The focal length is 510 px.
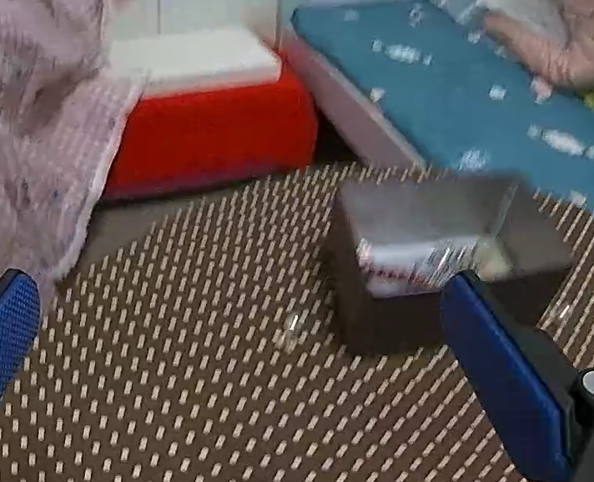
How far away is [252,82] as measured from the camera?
50.44 inches

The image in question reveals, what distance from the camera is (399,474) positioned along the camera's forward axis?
0.26 meters

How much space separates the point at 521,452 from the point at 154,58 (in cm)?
136.2

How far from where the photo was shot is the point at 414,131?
1.04 metres

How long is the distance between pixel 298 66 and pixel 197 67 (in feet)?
1.16

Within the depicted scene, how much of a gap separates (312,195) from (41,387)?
0.848 ft

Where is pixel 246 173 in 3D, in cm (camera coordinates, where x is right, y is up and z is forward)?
(-14.3, 19.2, 143.7)

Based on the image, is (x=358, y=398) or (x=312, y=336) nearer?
(x=358, y=398)

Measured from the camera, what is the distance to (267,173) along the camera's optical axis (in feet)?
4.84

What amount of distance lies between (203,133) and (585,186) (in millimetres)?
930

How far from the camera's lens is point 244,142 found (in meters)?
1.36

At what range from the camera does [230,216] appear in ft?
1.30

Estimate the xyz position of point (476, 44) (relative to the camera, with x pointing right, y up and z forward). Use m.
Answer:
(0.565, 0.571, 1.416)

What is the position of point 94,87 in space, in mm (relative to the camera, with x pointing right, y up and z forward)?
(-488, 359, 1127)

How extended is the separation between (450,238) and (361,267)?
0.444 feet

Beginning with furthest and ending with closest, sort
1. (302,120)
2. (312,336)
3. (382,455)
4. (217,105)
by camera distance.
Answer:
(302,120), (217,105), (312,336), (382,455)

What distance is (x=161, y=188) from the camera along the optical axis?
4.449 feet

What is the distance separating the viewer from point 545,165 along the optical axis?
3.222 ft

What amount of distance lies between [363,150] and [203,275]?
3.033 feet

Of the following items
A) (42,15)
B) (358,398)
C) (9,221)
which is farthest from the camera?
(42,15)

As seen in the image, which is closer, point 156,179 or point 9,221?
point 9,221

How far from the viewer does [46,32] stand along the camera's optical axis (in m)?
0.87

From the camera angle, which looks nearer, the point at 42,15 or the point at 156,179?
the point at 42,15
